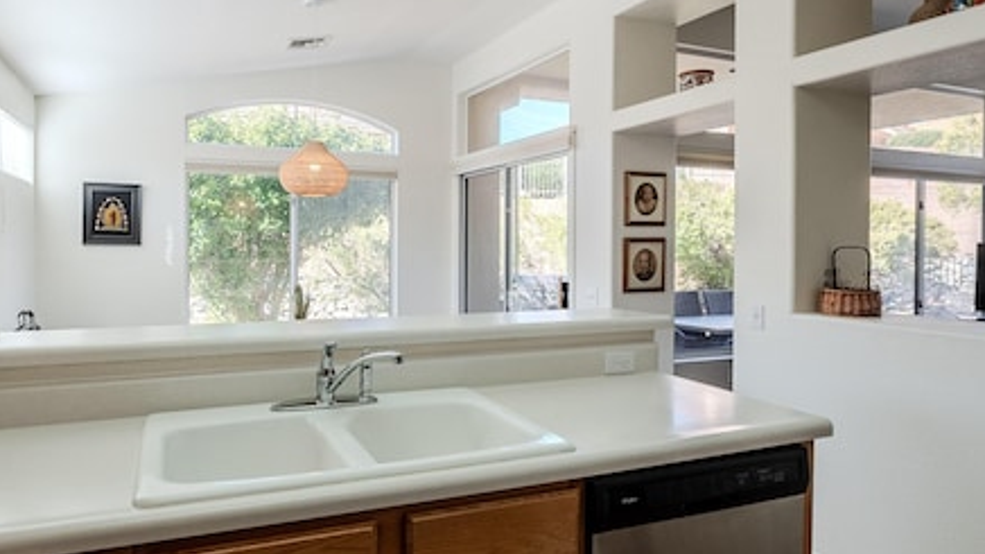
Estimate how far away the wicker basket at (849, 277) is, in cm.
263.7
